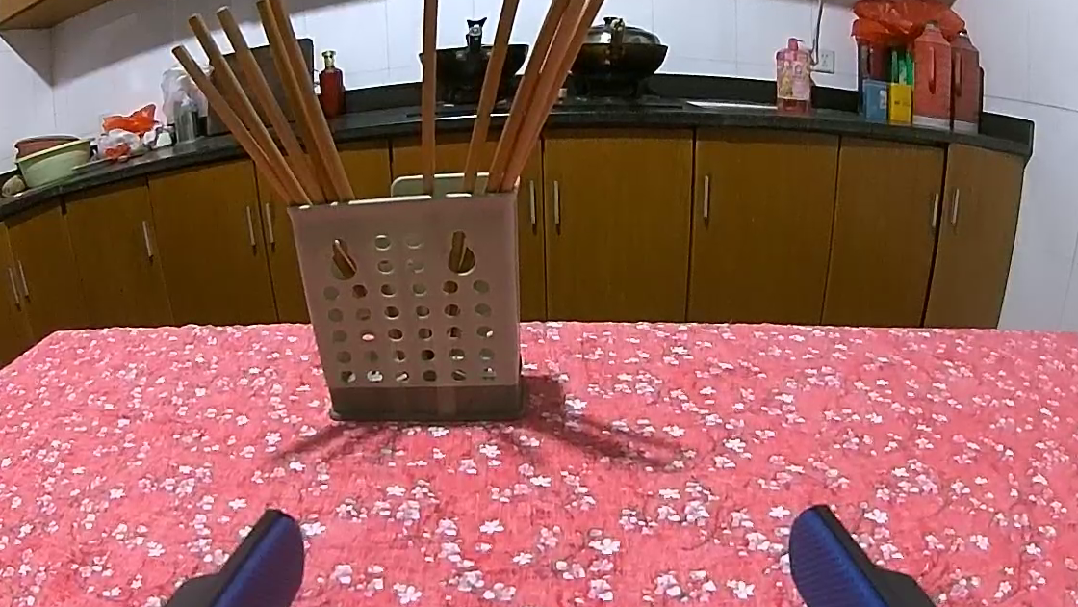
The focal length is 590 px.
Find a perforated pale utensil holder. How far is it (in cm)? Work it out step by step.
Location: (414, 338)
Endpoints: (402, 178), (409, 420)
Size in pixels = sqrt((409 - 402)**2 + (420 - 178)**2) = 242 px
Actual size ~ 15.4 cm
Distance from the camera = focal length * actual size / size in pixels = 590 * 15.4 / 242 = 37.5 cm
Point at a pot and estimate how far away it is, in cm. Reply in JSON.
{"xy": [462, 65], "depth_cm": 145.2}
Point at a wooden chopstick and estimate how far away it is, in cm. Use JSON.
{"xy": [301, 86], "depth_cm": 27.8}
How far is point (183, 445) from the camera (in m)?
0.34
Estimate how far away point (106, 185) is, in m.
1.35
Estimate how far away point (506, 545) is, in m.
0.27
